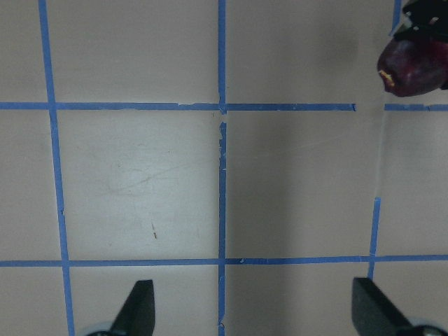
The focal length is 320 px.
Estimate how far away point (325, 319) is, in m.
0.53
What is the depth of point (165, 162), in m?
0.47
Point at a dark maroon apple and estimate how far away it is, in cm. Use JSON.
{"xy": [413, 64], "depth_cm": 36.3}
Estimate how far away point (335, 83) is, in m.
0.46
